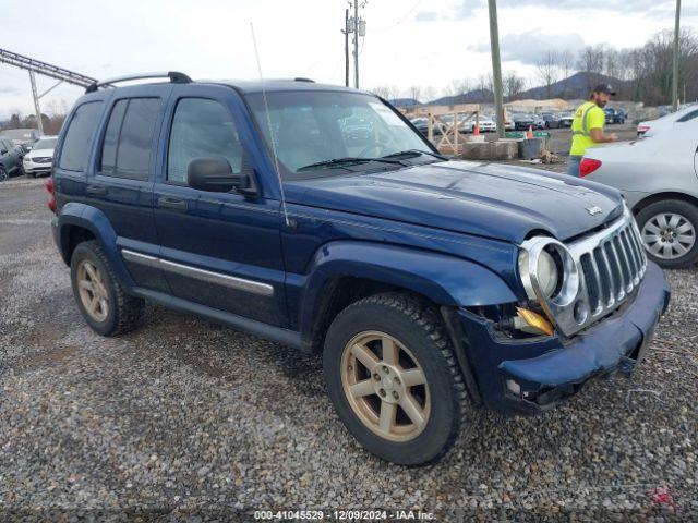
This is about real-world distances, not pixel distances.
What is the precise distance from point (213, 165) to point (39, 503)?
182cm

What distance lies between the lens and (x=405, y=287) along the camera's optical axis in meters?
2.51

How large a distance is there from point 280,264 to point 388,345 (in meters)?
0.80

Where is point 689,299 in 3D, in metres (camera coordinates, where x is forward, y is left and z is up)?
(4.81, -2.87, -0.32)

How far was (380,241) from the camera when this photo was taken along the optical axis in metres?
2.65

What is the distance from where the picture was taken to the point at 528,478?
2656 mm

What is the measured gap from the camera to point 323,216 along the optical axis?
2863mm

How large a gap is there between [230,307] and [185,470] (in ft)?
3.32

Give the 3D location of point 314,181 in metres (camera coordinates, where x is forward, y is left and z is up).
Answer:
(3.12, 0.19, 0.44)

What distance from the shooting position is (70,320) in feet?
16.8

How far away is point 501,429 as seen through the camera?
9.95ft

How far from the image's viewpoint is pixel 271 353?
4133mm

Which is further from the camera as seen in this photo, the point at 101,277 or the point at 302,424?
the point at 101,277

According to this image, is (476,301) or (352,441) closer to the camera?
(476,301)

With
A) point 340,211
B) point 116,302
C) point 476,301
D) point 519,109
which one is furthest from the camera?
point 519,109

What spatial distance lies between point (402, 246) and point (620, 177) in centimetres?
408

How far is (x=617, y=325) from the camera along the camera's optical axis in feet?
8.58

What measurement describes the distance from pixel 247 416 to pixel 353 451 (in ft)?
2.36

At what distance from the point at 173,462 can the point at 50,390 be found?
1.36 metres

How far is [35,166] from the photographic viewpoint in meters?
20.7

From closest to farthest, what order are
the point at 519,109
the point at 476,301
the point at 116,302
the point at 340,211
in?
the point at 476,301 < the point at 340,211 < the point at 116,302 < the point at 519,109

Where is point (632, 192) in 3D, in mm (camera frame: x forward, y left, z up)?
(5680, -2818, 690)
